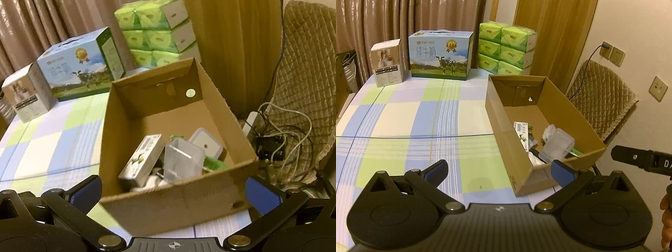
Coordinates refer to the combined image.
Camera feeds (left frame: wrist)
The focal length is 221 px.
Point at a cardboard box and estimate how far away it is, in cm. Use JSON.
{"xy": [175, 203], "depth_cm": 28.6}
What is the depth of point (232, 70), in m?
0.909
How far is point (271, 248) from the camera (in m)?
0.051
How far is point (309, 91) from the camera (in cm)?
65.9
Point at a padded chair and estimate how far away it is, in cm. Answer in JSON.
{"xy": [322, 73], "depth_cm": 56.6}
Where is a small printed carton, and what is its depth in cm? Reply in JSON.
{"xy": [143, 159], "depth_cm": 38.9}
